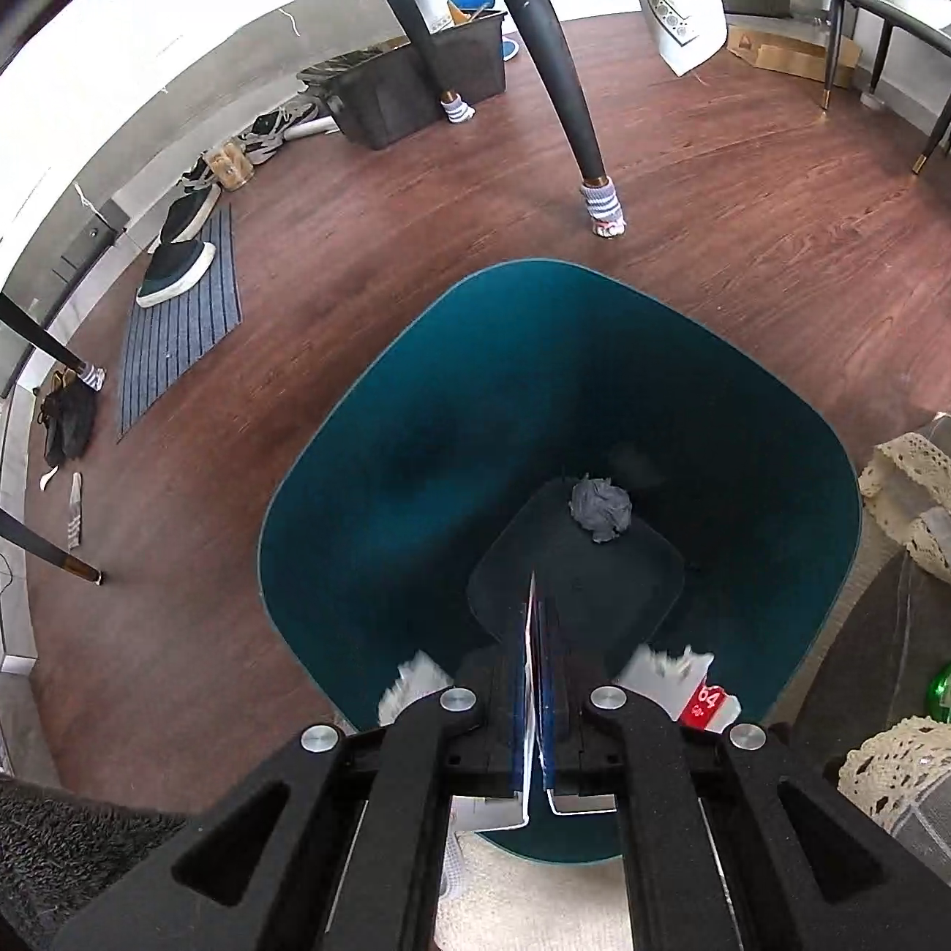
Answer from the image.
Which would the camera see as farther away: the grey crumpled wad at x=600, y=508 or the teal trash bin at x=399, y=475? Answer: the grey crumpled wad
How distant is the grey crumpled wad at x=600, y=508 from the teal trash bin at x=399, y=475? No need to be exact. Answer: ~21 cm
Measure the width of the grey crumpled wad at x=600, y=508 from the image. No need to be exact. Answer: ~6 cm
